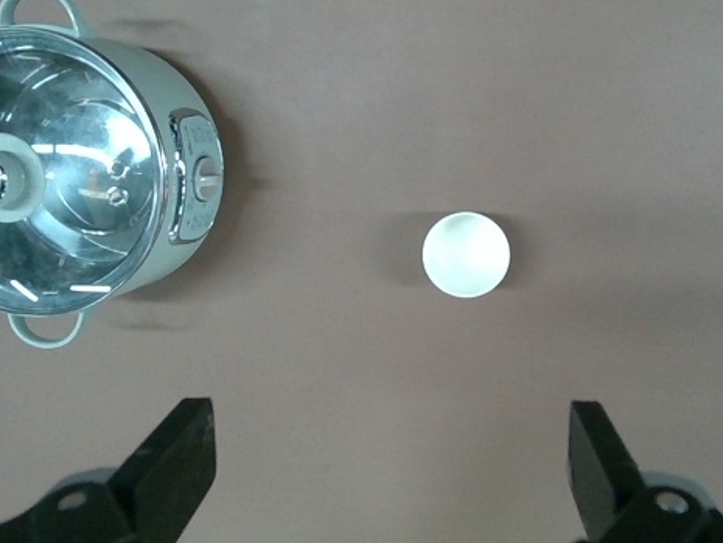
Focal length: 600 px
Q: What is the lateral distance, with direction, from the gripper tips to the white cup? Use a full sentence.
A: Relative to the jaws, the side-to-side position of the white cup is 0.04 m to the right.
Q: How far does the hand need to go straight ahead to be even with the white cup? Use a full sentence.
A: Along the tool axis, the white cup sits beyond the tool tip by 0.37 m.
